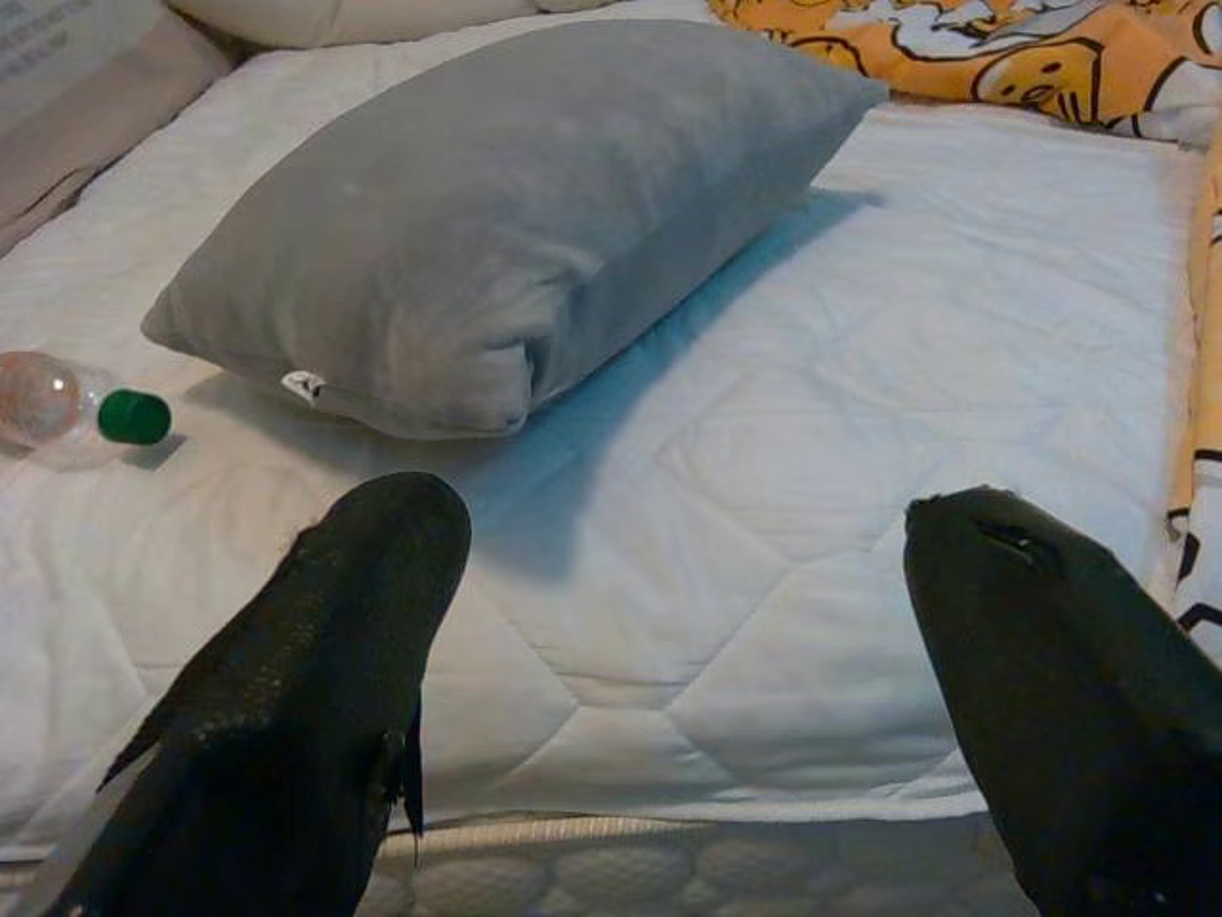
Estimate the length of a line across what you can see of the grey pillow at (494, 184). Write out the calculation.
Actual span ≈ 18.1 cm
Edge pixels: (414, 78), (619, 350)
Span in pixels = sqrt((619 - 414)^2 + (350 - 78)^2) = 341 px
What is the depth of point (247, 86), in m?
1.025
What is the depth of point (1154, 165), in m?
0.570
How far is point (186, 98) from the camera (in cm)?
100.7
